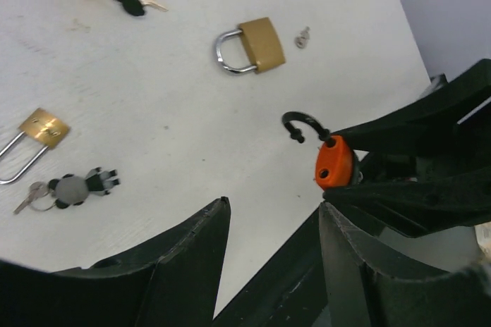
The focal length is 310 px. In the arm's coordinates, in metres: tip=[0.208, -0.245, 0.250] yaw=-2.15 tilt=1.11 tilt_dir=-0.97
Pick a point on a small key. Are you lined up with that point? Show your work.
Small key: pixel (39, 188)
Where the gripper would land if it went straight down: (152, 202)
Offset right in the picture ≈ -0.101 m
Offset up in the picture ≈ 0.013 m
Picture right, in the arm's axes = (cos(yaw), sin(yaw)) = (cos(-2.15), sin(-2.15)) = (-0.547, -0.837)
Picture up, in the arm's axes = (-sin(yaw), cos(yaw)) = (0.837, -0.547)
Move = offset right × picture right + offset up × picture up = -0.101 × (-0.547, -0.837) + 0.013 × (0.837, -0.547) = (0.066, 0.077) m
New position = tip + move = (0.208, -0.245) + (0.066, 0.077) = (0.274, -0.168) m
Length of the move = √(0.066² + 0.077²) = 0.101 m
Lined up (within 0.02 m)? 0.101 ≥ 0.02, so no
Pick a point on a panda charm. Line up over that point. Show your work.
Panda charm: pixel (72, 188)
Where the gripper would land if it went straight down: (152, 202)
Offset right in the picture ≈ -0.075 m
Offset up in the picture ≈ 0.013 m
Picture right, in the arm's axes = (cos(yaw), sin(yaw)) = (cos(-2.15), sin(-2.15)) = (-0.547, -0.837)
Picture up, in the arm's axes = (-sin(yaw), cos(yaw)) = (0.837, -0.547)
Move = offset right × picture right + offset up × picture up = -0.075 × (-0.547, -0.837) + 0.013 × (0.837, -0.547) = (0.052, 0.056) m
New position = tip + move = (0.208, -0.245) + (0.052, 0.056) = (0.260, -0.189) m
Length of the move = √(0.052² + 0.056²) = 0.076 m
Lined up before moving (within 0.02 m)? 0.076 ≥ 0.02, so no
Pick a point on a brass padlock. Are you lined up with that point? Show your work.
Brass padlock: pixel (257, 32)
Where the gripper would land if it went straight down: (152, 202)
Offset right in the picture ≈ 0.115 m
Offset up in the picture ≈ 0.227 m
Picture right, in the arm's axes = (cos(yaw), sin(yaw)) = (cos(-2.15), sin(-2.15)) = (-0.547, -0.837)
Picture up, in the arm's axes = (-sin(yaw), cos(yaw)) = (0.837, -0.547)
Move = offset right × picture right + offset up × picture up = 0.115 × (-0.547, -0.837) + 0.227 × (0.837, -0.547) = (0.127, -0.220) m
New position = tip + move = (0.208, -0.245) + (0.127, -0.220) = (0.335, -0.465) m
Length of the move = √(0.127² + (-0.220)²) = 0.254 m
Lined up (within 0.02 m)? 0.254 ≥ 0.02, so no
